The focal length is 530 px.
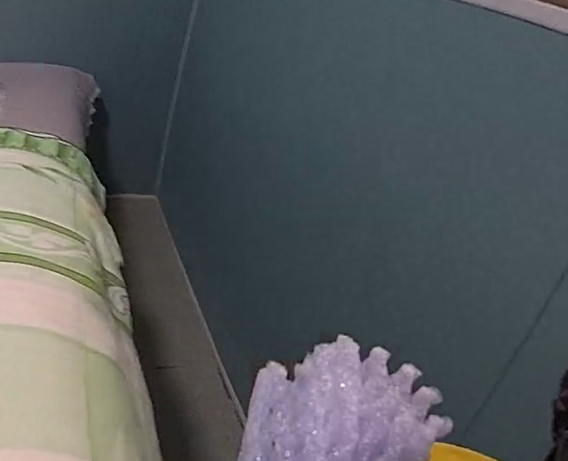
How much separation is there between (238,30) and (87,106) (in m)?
0.440

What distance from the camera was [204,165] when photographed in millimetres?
1353

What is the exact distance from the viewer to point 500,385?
463 millimetres

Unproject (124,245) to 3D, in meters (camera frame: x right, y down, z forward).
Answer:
(-0.473, 0.030, 1.529)

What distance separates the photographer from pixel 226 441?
0.961m

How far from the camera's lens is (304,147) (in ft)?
2.848

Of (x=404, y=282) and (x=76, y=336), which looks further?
(x=404, y=282)

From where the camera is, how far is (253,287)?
3.380 feet

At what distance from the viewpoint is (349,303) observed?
2.365 feet

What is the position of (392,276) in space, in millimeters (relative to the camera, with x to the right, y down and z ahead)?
(132, 55, 638)

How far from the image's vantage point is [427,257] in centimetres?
58.2

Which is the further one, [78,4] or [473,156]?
[78,4]

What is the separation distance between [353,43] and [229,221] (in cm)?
53.8

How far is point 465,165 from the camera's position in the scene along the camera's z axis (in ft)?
1.764

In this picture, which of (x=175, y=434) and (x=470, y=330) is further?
(x=175, y=434)

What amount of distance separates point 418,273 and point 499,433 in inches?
8.22

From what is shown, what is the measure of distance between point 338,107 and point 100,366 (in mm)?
532

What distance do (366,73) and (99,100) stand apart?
115.6 cm

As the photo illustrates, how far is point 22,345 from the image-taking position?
35.8cm

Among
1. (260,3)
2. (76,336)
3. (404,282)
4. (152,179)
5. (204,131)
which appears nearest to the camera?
(76,336)

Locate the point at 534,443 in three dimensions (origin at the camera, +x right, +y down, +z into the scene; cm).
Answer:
(23.2, 18.4, 41.6)

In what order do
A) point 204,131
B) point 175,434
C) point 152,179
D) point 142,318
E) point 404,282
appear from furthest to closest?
point 152,179 → point 204,131 → point 142,318 → point 175,434 → point 404,282

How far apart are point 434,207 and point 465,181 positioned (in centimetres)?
5.4
